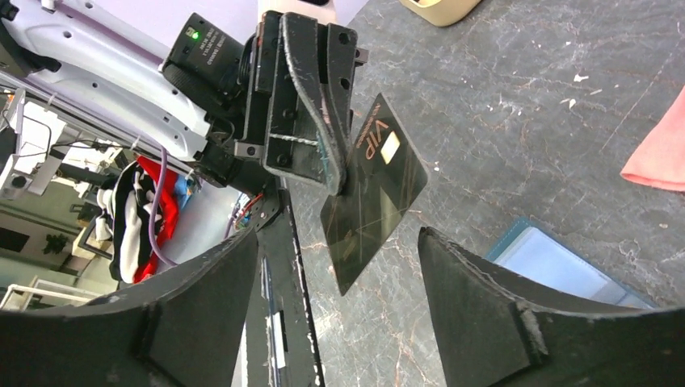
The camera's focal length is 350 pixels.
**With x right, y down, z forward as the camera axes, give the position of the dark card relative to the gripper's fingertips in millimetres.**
(12, -8, 12)

